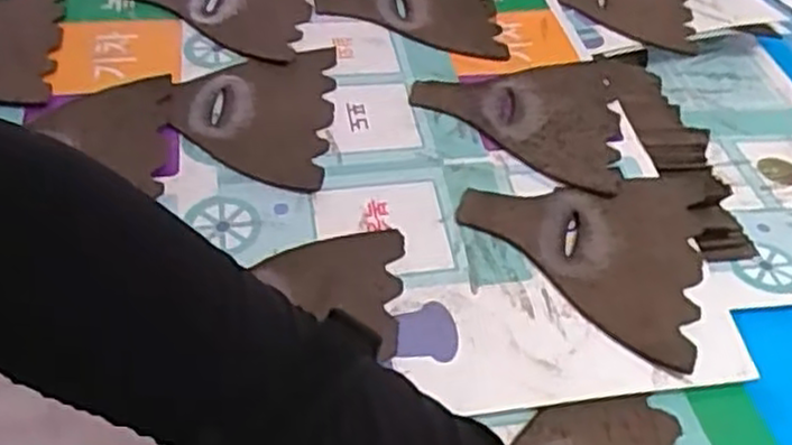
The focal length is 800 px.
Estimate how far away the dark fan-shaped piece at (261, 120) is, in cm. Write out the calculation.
Edge pixels: (167, 119), (333, 119)
True size ~ 9.9 cm
Apparent size = 333 - 167 = 166 px
Distance from the camera = focal length * true size / apparent size = 800 * 9.9 / 166 = 47.7 cm
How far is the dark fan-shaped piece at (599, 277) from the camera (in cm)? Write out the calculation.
Edge pixels: (456, 218), (696, 218)
True size ~ 12.8 cm
Apparent size = 696 - 456 = 240 px
Distance from the camera = focal length * true size / apparent size = 800 * 12.8 / 240 = 42.7 cm
